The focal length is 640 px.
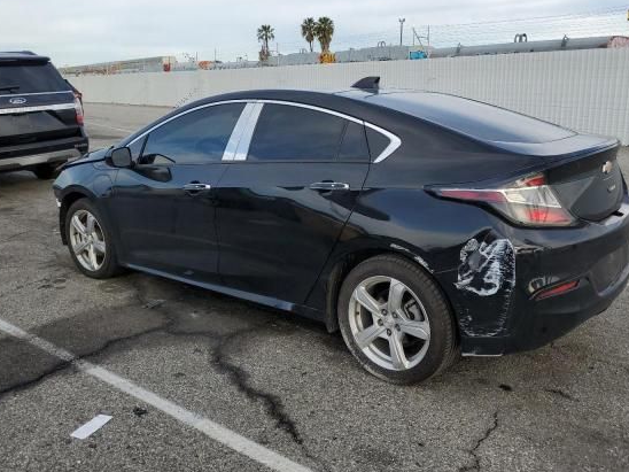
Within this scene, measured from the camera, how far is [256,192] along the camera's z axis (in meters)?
3.96

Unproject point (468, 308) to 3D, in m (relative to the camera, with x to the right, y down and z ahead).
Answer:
(0.76, 0.36, 3.17)

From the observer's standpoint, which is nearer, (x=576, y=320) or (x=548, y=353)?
(x=576, y=320)

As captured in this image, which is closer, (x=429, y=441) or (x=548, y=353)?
(x=429, y=441)

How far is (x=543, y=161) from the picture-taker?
10.4 feet

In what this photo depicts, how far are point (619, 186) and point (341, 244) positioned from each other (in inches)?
66.8

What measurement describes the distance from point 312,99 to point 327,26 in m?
63.7

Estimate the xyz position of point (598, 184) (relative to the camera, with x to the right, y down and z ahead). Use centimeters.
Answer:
(154, -28, 345)

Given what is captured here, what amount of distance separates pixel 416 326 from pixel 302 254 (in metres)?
0.81

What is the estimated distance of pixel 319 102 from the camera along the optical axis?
3860 mm

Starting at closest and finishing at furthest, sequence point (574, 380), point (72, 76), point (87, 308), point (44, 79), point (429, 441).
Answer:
point (429, 441) → point (574, 380) → point (87, 308) → point (44, 79) → point (72, 76)

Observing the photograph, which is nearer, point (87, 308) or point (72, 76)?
point (87, 308)

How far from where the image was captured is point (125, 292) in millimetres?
5123

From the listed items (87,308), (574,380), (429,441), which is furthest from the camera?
(87,308)

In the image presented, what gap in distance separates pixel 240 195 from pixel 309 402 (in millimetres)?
1371

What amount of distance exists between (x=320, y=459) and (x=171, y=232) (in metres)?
2.23

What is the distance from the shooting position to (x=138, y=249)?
16.1ft

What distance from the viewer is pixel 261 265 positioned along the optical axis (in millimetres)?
4029

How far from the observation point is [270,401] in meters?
3.41

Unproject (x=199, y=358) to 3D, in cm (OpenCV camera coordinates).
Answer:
(-70, 74, 391)

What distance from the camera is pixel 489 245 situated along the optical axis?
3.05 meters

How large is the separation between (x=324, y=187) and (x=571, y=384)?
68.8 inches

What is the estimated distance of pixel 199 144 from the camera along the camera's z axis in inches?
176
